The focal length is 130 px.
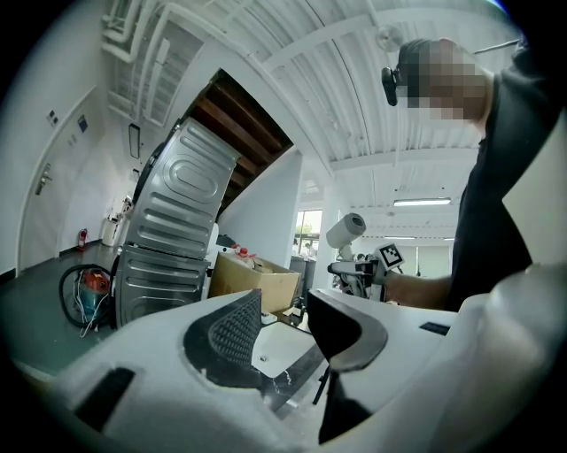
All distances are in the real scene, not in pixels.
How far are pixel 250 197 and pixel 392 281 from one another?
6.746 feet

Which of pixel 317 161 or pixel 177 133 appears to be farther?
pixel 317 161

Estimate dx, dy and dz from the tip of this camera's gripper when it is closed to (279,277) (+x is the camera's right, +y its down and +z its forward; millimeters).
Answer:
(-36, 339, 844)

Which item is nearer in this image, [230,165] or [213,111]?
[230,165]

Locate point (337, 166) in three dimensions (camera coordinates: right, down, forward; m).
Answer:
(0.881, -0.938, 1.970)

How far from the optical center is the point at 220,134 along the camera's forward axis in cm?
137.9

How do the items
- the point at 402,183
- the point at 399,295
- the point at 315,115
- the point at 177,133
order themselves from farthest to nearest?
the point at 402,183 → the point at 315,115 → the point at 177,133 → the point at 399,295

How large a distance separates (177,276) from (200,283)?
6.26 inches

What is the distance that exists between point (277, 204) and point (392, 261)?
149.2 centimetres

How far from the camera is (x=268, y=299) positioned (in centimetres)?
86.9

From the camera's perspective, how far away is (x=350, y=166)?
6.091ft

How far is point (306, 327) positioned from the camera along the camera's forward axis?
28.75 inches

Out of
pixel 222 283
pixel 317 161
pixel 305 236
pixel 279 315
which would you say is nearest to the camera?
pixel 279 315

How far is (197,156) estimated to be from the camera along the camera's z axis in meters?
0.70

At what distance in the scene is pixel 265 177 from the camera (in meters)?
2.00

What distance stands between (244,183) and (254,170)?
27.0 centimetres

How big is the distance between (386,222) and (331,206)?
325.2 centimetres

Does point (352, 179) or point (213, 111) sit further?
point (352, 179)

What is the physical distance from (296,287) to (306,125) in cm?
171.7

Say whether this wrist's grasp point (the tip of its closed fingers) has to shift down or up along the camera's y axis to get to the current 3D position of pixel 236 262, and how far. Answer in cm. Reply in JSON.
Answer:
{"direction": "down", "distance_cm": 22.6}

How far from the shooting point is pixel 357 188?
8.612ft

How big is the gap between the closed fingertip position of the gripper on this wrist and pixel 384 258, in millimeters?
296

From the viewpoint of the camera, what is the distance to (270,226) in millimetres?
1641

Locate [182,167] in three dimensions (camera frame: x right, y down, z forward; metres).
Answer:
(-0.591, -0.338, 0.645)

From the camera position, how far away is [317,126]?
1458 millimetres

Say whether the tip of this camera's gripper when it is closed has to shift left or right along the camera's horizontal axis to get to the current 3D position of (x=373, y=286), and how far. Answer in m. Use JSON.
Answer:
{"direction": "right", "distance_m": 0.214}

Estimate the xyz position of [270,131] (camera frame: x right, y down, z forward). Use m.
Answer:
(-0.162, -1.205, 1.512)
